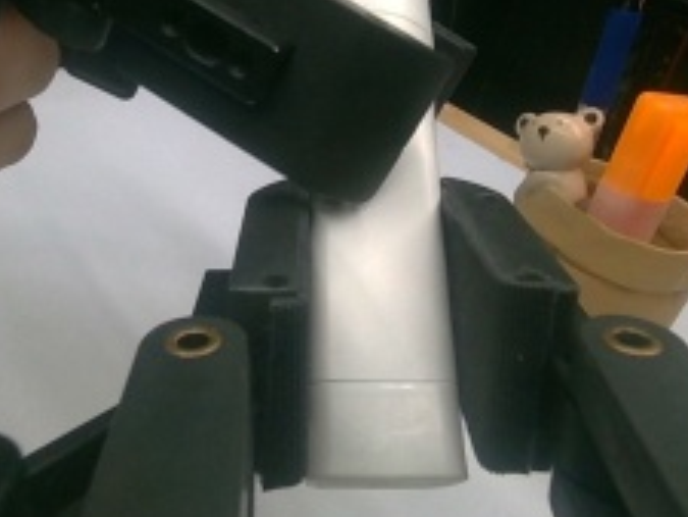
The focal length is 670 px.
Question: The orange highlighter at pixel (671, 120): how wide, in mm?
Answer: 23 mm

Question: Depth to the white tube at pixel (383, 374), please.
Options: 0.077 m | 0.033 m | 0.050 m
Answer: 0.077 m

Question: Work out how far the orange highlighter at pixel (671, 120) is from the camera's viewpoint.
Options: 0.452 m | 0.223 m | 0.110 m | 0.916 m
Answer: 0.223 m

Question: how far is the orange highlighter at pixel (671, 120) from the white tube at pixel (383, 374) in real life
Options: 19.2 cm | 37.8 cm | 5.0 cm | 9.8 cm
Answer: 19.2 cm

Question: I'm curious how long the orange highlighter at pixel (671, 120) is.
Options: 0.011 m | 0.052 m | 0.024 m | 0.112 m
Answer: 0.052 m

